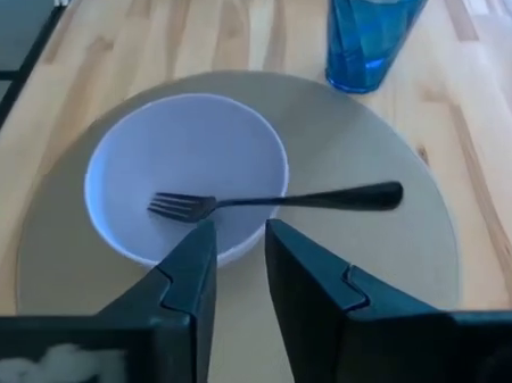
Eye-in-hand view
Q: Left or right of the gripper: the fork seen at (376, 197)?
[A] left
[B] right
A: [B] right
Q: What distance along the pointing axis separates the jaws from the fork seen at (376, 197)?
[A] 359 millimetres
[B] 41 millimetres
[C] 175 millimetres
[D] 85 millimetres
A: [D] 85 millimetres
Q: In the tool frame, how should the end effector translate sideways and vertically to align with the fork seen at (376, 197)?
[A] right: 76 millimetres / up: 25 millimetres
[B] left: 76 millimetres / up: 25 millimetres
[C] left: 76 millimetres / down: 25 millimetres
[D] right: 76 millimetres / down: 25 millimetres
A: [D] right: 76 millimetres / down: 25 millimetres
